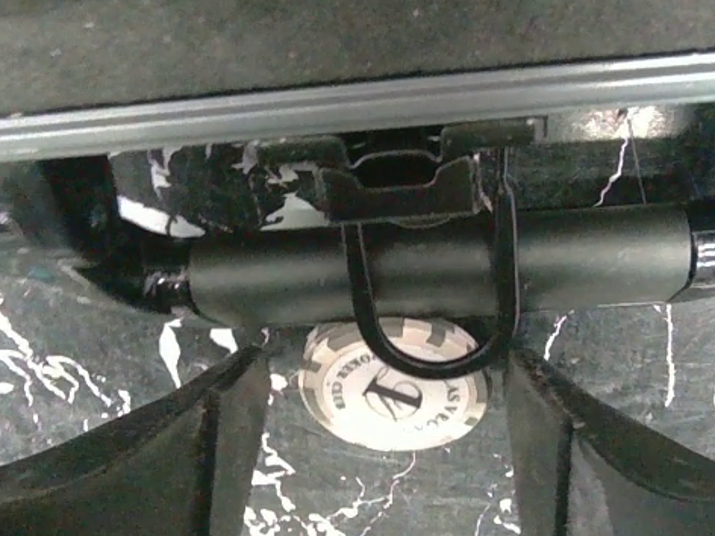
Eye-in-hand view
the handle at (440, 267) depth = 11.2 cm
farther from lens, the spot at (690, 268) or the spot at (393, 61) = the spot at (690, 268)
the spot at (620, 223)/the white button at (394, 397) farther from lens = the white button at (394, 397)
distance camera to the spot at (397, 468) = 17.6 cm
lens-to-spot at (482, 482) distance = 17.5 cm
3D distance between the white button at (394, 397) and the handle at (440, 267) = 4.9 cm
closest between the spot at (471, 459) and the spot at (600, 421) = the spot at (600, 421)
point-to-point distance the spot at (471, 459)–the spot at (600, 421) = 8.1 cm
